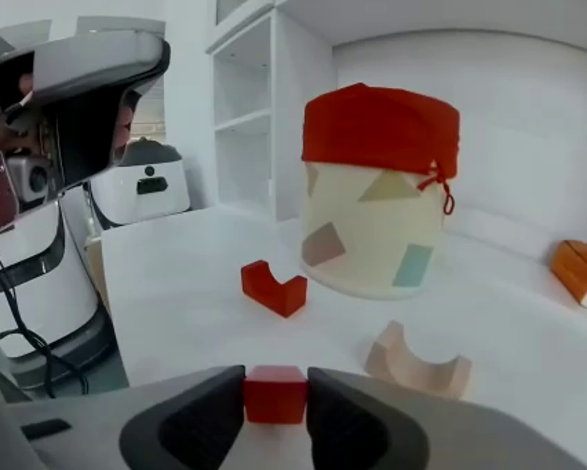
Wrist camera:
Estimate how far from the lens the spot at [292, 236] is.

That's 38.3 cm.

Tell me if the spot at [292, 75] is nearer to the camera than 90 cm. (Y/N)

Y.

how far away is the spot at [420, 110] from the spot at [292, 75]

That's roughly 38.1 cm.

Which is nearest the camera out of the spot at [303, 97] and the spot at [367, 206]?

The spot at [367, 206] is nearer the lens.

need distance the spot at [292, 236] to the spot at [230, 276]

Straight line: 17.0 cm.

